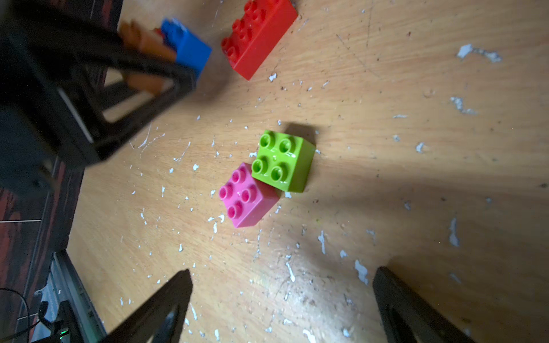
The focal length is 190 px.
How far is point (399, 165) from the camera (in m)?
0.099
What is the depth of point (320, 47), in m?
0.137
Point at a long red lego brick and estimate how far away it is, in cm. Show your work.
Location: (267, 19)
Endpoints: (240, 18), (275, 45)
Size in pixels = sqrt((275 - 240)^2 + (45 - 18)^2) = 44 px
Physical size: about 3.6 cm
Distance from the camera = focal length * physical size / size in pixels = 190 * 3.6 / 44 = 15.5 cm
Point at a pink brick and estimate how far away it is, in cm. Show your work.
Location: (248, 197)
Endpoints: (228, 181), (263, 215)
Size in pixels = sqrt((263 - 228)^2 + (215 - 181)^2) = 49 px
Physical size: about 3.5 cm
Distance from the camera = focal length * physical size / size in pixels = 190 * 3.5 / 49 = 13.6 cm
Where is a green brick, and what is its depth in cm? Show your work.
Location: (281, 166)
Endpoints: (257, 154), (309, 169)
Size in pixels = sqrt((309 - 257)^2 + (169 - 154)^2) = 54 px
Physical size: about 3.5 cm
Distance from the camera = focal length * physical size / size in pixels = 190 * 3.5 / 54 = 12.3 cm
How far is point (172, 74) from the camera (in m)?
0.128
